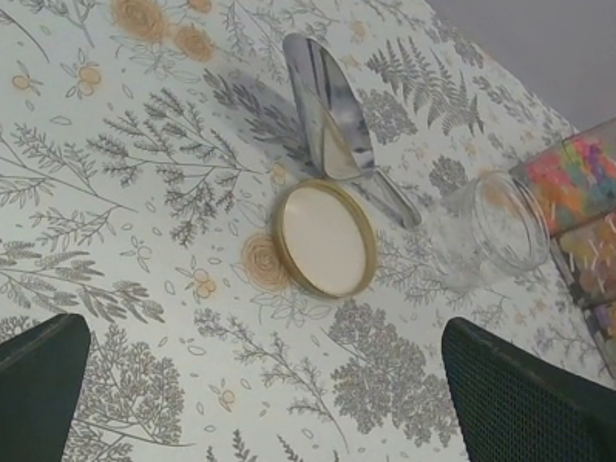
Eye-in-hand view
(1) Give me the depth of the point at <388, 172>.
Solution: Roughly 20 inches.
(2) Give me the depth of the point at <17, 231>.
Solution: Roughly 12 inches.
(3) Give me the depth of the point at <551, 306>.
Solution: Roughly 23 inches.
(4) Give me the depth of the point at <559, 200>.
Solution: Roughly 25 inches.
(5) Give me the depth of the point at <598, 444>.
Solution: Roughly 3 inches.
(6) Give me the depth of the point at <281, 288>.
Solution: Roughly 15 inches.
